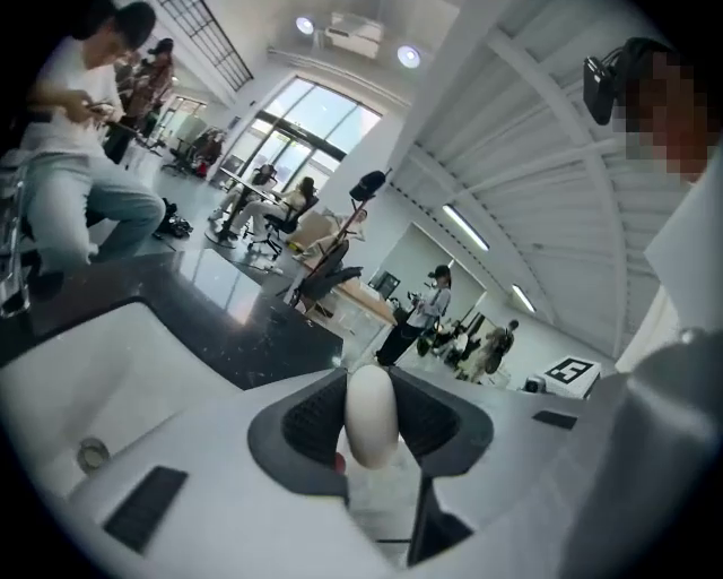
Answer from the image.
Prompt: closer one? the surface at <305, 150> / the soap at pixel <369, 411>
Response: soap at pixel <369, 411>

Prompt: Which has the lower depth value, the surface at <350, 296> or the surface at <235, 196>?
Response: surface at <350, 296>

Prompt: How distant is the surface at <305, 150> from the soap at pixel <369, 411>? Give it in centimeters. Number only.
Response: 526

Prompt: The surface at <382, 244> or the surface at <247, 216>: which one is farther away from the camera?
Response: surface at <382, 244>

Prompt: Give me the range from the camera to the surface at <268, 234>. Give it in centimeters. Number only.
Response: 224

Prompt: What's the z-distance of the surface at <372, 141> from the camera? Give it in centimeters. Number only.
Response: 352

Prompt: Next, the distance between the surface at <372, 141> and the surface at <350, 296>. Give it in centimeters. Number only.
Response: 424

